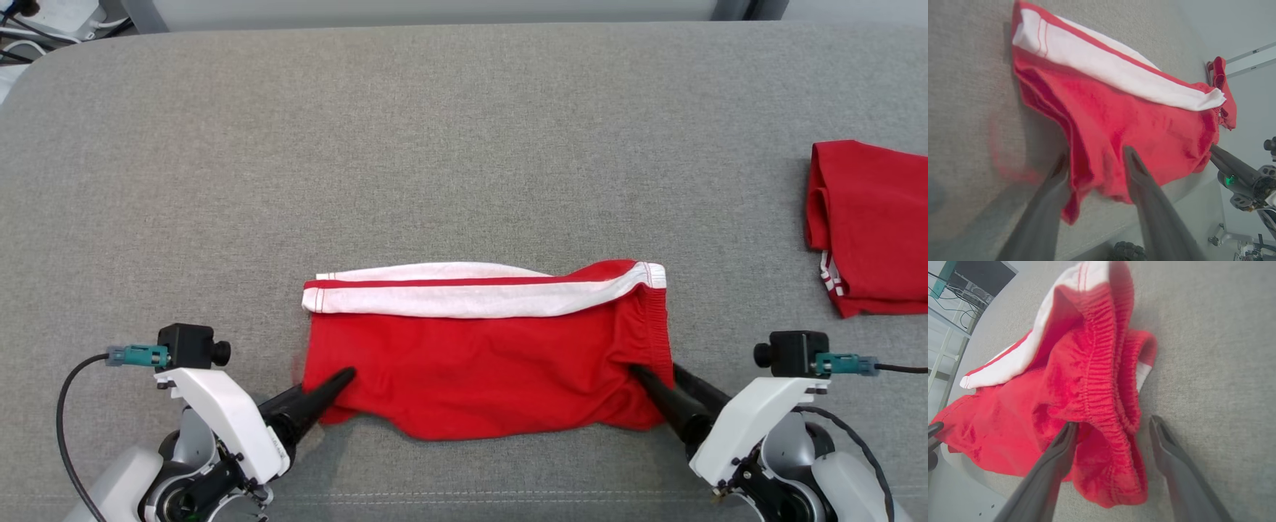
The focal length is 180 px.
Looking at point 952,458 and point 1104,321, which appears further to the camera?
point 952,458

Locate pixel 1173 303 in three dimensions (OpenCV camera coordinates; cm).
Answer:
(4.7, -5.9, 12.0)

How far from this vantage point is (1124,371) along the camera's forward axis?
0.101 meters

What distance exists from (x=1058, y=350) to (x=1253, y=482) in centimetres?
12.1

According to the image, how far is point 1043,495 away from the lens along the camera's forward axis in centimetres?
6.3

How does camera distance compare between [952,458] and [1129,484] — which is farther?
[952,458]

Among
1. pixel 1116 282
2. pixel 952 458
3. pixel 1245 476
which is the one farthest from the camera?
pixel 952 458

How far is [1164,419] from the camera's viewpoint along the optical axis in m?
0.105

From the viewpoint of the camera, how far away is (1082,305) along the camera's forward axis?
9.4 cm

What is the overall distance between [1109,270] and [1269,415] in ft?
0.342

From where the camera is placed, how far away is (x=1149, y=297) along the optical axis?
0.439 ft

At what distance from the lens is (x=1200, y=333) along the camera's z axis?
0.340ft

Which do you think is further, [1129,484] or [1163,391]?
[1163,391]

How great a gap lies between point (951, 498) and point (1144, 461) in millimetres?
1748

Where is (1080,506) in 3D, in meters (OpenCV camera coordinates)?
(-0.018, 0.095, 0.140)

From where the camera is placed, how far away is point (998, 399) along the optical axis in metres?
0.186

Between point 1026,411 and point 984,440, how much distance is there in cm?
10.0

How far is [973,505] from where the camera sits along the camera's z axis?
1045 mm

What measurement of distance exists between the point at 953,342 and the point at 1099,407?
2367 mm

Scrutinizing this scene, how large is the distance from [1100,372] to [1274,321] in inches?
3.51

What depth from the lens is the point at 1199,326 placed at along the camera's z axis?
10.5 centimetres

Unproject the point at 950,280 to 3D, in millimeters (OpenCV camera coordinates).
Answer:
(-897, -659, 1109)

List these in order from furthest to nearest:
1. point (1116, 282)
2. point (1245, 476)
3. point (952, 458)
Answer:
point (952, 458) → point (1116, 282) → point (1245, 476)
